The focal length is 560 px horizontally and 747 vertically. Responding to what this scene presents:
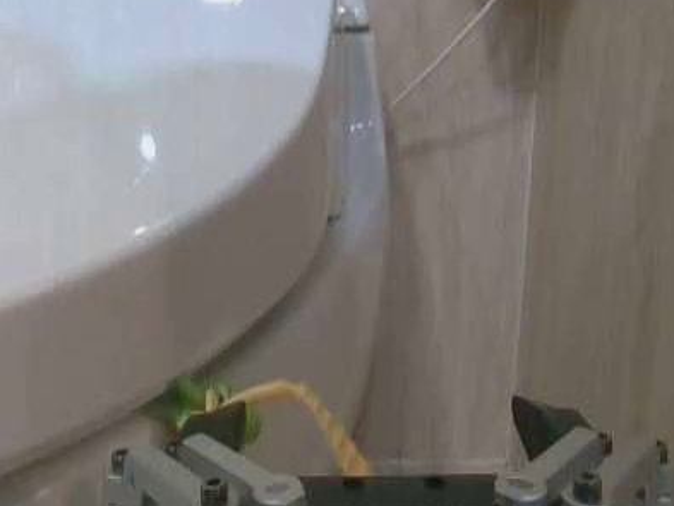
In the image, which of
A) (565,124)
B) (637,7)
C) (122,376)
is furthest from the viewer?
(565,124)

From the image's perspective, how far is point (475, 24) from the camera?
73.9 centimetres

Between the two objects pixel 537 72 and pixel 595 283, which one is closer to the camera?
pixel 595 283

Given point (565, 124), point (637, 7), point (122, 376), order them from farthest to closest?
point (565, 124) > point (637, 7) > point (122, 376)

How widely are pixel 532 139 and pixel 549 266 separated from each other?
0.449 ft

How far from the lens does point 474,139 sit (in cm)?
77.1

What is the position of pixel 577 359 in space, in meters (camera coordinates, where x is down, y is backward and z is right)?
(0.096, -0.657, 0.291)

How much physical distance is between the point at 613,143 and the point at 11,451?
0.584 m

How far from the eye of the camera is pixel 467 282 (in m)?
0.795

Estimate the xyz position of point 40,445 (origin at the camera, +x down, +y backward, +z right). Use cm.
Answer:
(5.1, -20.1, -10.6)

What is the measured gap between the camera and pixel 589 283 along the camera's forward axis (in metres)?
0.629

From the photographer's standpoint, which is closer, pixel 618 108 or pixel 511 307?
pixel 618 108

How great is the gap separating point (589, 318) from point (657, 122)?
0.633 ft

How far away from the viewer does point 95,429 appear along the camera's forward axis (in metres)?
0.216

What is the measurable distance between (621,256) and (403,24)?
349mm

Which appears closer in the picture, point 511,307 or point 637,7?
point 637,7

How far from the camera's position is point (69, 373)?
0.205m

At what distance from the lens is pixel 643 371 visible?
510 mm

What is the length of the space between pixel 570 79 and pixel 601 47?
0.242 ft

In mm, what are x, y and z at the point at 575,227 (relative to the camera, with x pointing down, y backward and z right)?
(-24, -672, 295)

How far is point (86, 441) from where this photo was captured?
21.8 cm

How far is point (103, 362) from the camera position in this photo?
0.697 feet
